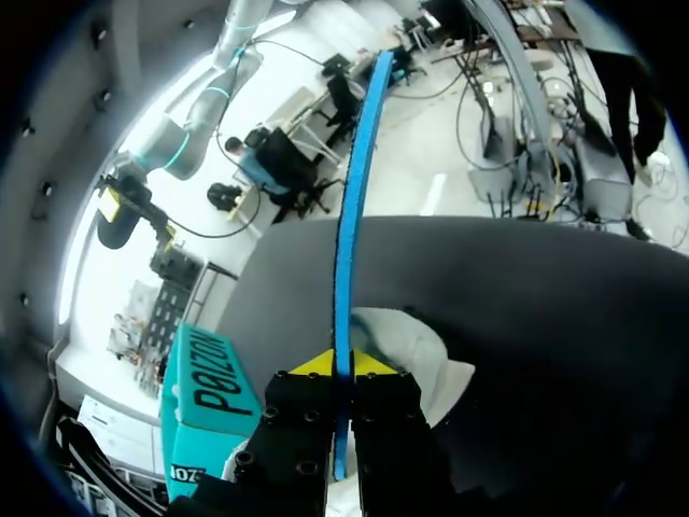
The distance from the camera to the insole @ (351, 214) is seven centimetres.
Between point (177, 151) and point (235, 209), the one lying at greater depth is point (235, 209).
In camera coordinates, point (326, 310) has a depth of thirty-four centimetres.
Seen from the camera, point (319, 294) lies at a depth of thirty-eight centimetres.
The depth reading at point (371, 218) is thirty-eight centimetres.
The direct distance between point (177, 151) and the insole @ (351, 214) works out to fifty-one centimetres.
